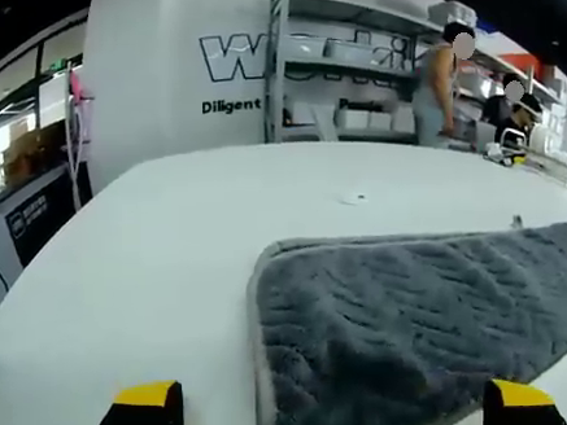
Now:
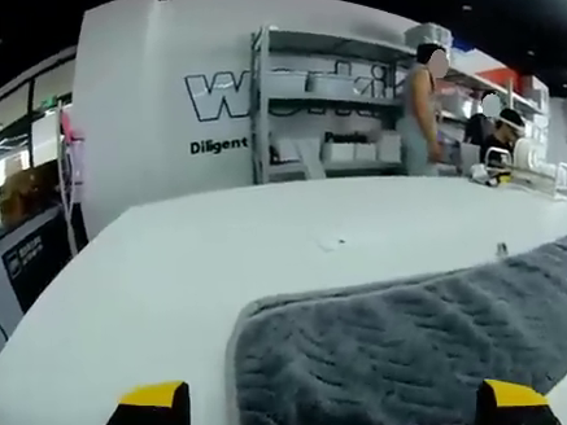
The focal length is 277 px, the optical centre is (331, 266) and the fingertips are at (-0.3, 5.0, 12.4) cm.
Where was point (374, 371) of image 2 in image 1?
[402, 315]
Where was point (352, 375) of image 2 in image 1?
[381, 317]
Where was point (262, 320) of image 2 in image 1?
[284, 261]
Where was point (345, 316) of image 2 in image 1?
[370, 262]
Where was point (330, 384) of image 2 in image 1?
[359, 324]
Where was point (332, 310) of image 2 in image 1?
[357, 255]
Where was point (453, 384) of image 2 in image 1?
[479, 334]
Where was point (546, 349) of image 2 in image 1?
[562, 316]
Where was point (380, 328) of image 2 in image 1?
[406, 275]
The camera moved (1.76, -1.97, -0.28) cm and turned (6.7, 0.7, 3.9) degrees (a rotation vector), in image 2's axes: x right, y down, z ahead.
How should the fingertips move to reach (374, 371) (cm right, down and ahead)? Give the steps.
In image 1: (402, 315)
Lens distortion: small
Without the rotation = (402, 315) rotated by (-6.7, -0.7, -3.9) degrees = (405, 344)
Shift in x = 405 - 374 = 31 px
Pixels from centre = 405 - 331 = 74 px
Depth = (focal length × move right - pixels from centre × move ahead) / shift = (277 × 1.76 - 74 × (-0.28)) / 31 = (487.52 - (-20.72)) / 31 = 508.24 / 31 = 16.4 cm
Right of the camera ≈ 2.7 cm
Down from the camera ≈ 6.6 cm
From the fingertips = (right, down, depth) - fingertips = (2.7, 6.6, 16.4) - (-0.3, 5.0, 12.4) = (3.0, 1.6, 4.0) cm
Between the fingers? no
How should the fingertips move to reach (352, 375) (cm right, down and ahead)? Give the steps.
In image 1: (381, 317)
Lens distortion: small
Without the rotation = (381, 317) rotated by (-6.7, -0.7, -3.9) degrees = (383, 348)
Shift in x = 383 - 352 = 31 px
Pixels from centre = 383 - 331 = 52 px
Depth = (focal length × move right - pixels from centre × move ahead) / shift = (277 × 1.76 - 52 × (-0.28)) / 31 = (487.52 - (-14.56)) / 31 = 502.08 / 31 = 16.2 cm
Right of the camera ≈ 1.3 cm
Down from the camera ≈ 6.7 cm
From the fingertips = (right, down, depth) - fingertips = (1.3, 6.7, 16.2) - (-0.3, 5.0, 12.4) = (1.6, 1.7, 3.8) cm
Between the fingers? no
